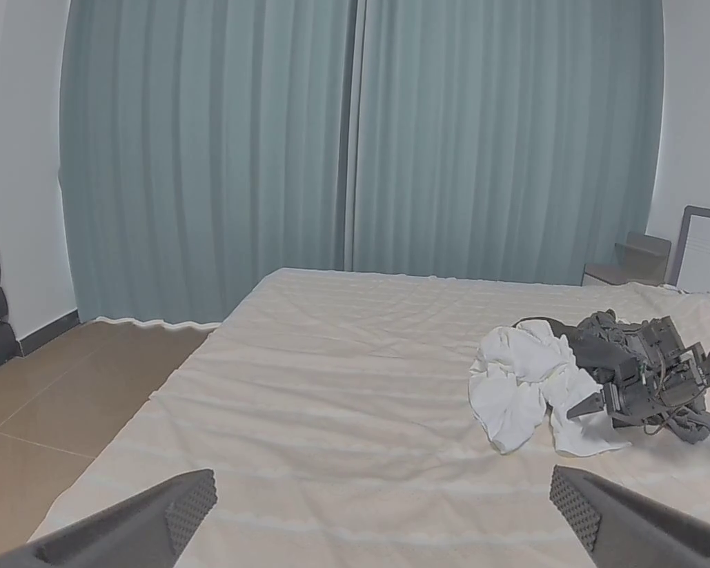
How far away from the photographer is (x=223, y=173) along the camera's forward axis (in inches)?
65.67

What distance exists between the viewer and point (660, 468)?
1.268 feet

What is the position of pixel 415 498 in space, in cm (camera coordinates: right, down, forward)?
(7.0, 26.1, 38.7)

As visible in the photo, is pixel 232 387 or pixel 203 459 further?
pixel 232 387

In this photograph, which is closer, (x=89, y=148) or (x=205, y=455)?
(x=205, y=455)

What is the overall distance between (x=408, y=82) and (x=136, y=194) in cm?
145.6

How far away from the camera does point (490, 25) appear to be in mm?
1431

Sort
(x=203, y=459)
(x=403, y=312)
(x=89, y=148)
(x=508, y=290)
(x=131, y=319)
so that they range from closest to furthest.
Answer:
1. (x=203, y=459)
2. (x=403, y=312)
3. (x=508, y=290)
4. (x=89, y=148)
5. (x=131, y=319)

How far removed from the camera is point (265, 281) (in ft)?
4.33

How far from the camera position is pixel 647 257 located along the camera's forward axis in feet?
5.31

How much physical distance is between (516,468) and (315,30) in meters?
1.81

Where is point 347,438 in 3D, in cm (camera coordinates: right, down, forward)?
(-1.3, 22.8, 50.0)

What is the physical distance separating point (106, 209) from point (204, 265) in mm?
635

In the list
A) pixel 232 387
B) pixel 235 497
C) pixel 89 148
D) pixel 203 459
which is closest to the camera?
pixel 235 497

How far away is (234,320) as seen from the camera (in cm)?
94.0

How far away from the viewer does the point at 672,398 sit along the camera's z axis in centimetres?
36.0

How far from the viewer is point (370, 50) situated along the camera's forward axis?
147.5cm

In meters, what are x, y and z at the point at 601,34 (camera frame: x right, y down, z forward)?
(1.272, -1.345, 1.400)

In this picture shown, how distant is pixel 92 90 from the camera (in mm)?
1510

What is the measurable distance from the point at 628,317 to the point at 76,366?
2.28 m

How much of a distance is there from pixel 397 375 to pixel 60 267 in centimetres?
200.5

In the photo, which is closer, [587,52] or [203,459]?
[203,459]

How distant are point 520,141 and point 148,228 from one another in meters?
1.95
